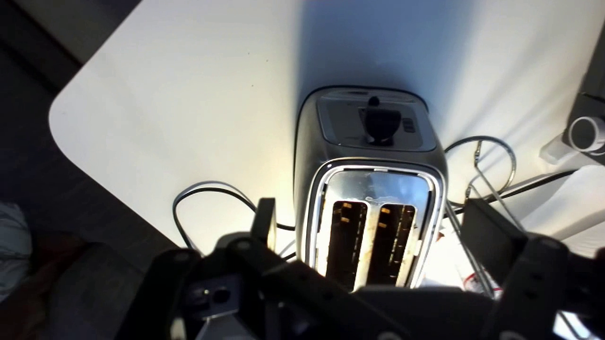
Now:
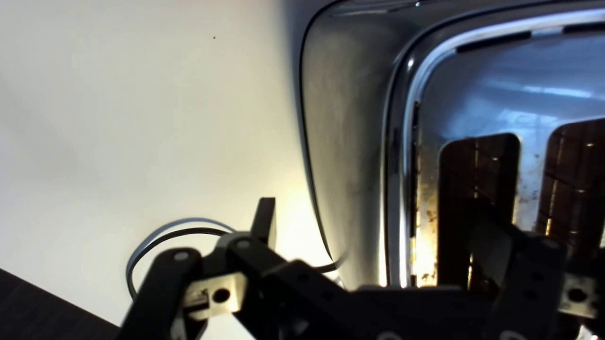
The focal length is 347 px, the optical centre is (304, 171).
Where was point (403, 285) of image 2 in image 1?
[311, 253]
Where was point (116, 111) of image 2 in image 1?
[188, 114]
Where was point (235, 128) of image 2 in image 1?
[256, 137]
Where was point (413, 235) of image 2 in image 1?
[318, 232]
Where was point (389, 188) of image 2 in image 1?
[310, 211]
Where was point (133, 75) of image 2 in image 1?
[202, 97]
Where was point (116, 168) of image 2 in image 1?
[181, 145]
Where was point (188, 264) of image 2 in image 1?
on the gripper
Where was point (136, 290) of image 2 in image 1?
[177, 215]
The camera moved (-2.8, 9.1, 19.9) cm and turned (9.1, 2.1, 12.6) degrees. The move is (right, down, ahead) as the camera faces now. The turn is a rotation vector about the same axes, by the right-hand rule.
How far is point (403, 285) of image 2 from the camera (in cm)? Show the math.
Same point in image 1: (311, 253)
Lens distortion: small
Corrected for the turn = (311, 253) rotated by (-9.1, -2.1, -12.6) degrees = (323, 311)
Disparity in x = 323 − 403 = -80 px
Pixels from centre = 323 − 304 = 19 px
Depth = (focal length × move right − pixels from centre × move ahead) / disparity = (347 × (-2.8) − 19 × 19.9) / (-80) = (-971.6 − 378.1) / (-80) = -1349.7 / (-80) = 16.9 cm
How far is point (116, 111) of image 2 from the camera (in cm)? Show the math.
Same point in image 1: (188, 114)
Lens distortion: small
Corrected for the turn = (188, 114) rotated by (-9.1, -2.1, -12.6) degrees = (171, 197)
Disparity in y = 197 − 111 = 86 px
Pixels from centre = 197 − 171 = 26 px
Depth = (focal length × move down − pixels from centre × move ahead) / disparity = (347 × 9.1 − 26 × 19.9) / 86 = (3157.7 − 517.4) / 86 = 2640.3 / 86 = 30.7 cm
